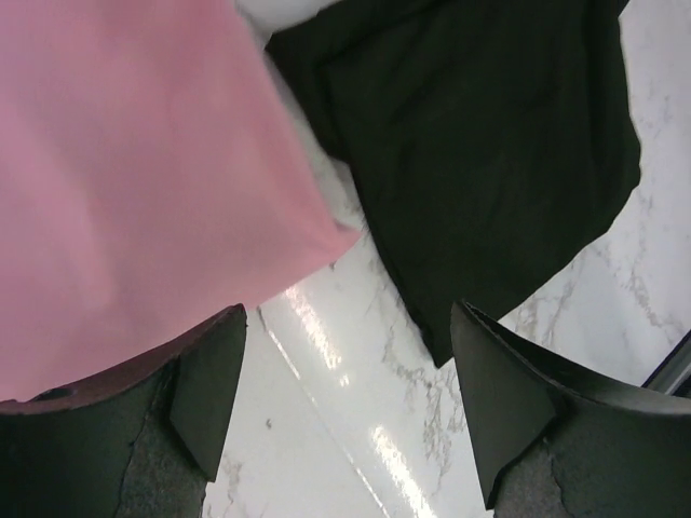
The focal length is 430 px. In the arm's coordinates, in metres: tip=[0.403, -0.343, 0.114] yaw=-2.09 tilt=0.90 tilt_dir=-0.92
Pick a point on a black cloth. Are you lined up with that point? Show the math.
Black cloth: at (476, 118)
Going straight down, the gripper lands at: (273, 284)
Offset right in the image ≈ 0.124 m
Offset up in the image ≈ 0.098 m
Image right, in the arm's axes = (cos(yaw), sin(yaw)) = (cos(-2.09), sin(-2.09)) = (-0.496, -0.868)
Image up, in the arm's axes = (-sin(yaw), cos(yaw)) = (0.868, -0.496)
Move = offset right × image right + offset up × image up = 0.124 × (-0.496, -0.868) + 0.098 × (0.868, -0.496) = (0.024, -0.156) m
New position = tip + move = (0.403, -0.343) + (0.024, -0.156) = (0.427, -0.499) m
Distance to move = √(0.024² + (-0.156)²) = 0.158 m
Lined up (within 0.02 m)? 0.158 ≥ 0.02, so no
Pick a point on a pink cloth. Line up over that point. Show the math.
Pink cloth: at (162, 204)
Going straight down, the gripper lands at: (273, 284)
Offset right in the image ≈ -0.054 m
Offset up in the image ≈ 0.043 m
Image right, in the arm's axes = (cos(yaw), sin(yaw)) = (cos(-2.09), sin(-2.09)) = (-0.496, -0.868)
Image up, in the arm's axes = (-sin(yaw), cos(yaw)) = (0.868, -0.496)
Move = offset right × image right + offset up × image up = -0.054 × (-0.496, -0.868) + 0.043 × (0.868, -0.496) = (0.064, 0.026) m
New position = tip + move = (0.403, -0.343) + (0.064, 0.026) = (0.467, -0.317) m
Distance to move = √(0.064² + 0.026²) = 0.069 m
Lined up before the move (within 0.02 m)? 0.069 ≥ 0.02, so no
